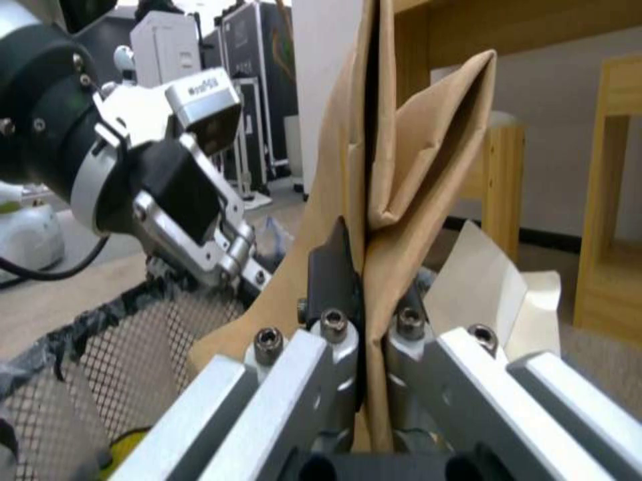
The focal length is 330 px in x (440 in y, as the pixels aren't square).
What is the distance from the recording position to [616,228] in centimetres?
113.7

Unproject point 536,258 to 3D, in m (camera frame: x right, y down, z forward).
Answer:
(0.796, 0.048, 1.203)

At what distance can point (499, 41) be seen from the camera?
1.21 metres

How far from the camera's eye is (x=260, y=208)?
2.42m

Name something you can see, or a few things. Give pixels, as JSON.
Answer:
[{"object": "scrap", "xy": [408, 167]}]

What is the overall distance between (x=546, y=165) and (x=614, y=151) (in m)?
0.42

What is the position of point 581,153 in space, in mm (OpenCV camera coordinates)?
(942, -237, 1177)

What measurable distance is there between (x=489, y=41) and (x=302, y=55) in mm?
1305

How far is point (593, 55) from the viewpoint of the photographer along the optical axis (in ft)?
3.63

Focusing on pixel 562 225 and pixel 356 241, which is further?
pixel 562 225

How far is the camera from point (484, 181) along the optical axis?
83.3 cm

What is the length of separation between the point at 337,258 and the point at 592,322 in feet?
3.20

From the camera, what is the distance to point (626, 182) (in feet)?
3.59

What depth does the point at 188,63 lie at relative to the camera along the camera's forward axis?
2261 millimetres

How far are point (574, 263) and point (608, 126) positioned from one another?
0.49 metres

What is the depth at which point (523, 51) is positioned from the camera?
116.5 cm

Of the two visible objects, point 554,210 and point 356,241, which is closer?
point 356,241

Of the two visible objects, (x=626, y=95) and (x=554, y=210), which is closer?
(x=626, y=95)
